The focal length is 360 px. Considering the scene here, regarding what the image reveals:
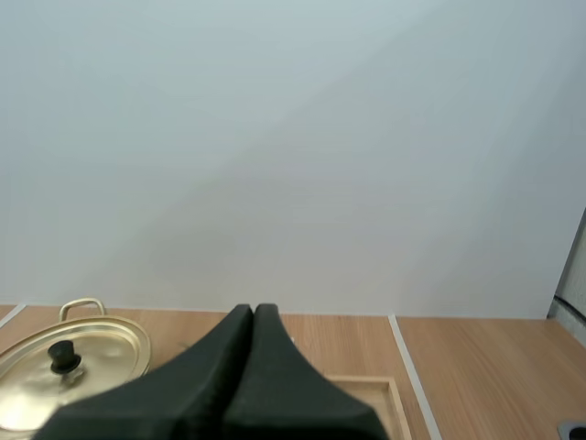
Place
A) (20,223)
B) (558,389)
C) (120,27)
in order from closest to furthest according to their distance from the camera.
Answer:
(120,27) → (558,389) → (20,223)

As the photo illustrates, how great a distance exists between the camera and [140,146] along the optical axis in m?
0.476

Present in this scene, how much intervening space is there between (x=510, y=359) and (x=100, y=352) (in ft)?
1.756

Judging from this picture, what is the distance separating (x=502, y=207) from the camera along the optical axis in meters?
0.508

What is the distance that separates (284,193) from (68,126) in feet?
0.988

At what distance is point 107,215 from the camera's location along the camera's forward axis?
51.9 cm

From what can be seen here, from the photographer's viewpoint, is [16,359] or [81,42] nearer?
[16,359]

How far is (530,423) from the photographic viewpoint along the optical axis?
0.404m

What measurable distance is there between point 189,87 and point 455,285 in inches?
19.10

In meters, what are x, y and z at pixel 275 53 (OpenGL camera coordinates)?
(-0.027, 0.206, -0.429)

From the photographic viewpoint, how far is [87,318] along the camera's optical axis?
0.445 meters

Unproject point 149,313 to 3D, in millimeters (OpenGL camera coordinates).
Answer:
(-240, -148, -575)

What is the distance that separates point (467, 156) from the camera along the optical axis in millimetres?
479

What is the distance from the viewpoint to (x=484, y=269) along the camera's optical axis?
1.800 ft

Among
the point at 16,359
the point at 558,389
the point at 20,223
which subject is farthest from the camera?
the point at 20,223

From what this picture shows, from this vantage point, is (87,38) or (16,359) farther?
(87,38)

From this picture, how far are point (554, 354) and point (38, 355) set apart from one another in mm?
672

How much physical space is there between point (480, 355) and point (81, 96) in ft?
2.118

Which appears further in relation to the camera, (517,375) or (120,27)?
(517,375)

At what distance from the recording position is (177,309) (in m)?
0.586

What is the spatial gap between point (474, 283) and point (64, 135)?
63.7 cm

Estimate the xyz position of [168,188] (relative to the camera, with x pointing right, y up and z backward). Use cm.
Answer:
(-18.1, 4.9, -50.0)

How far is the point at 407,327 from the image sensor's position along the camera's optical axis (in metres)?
0.557
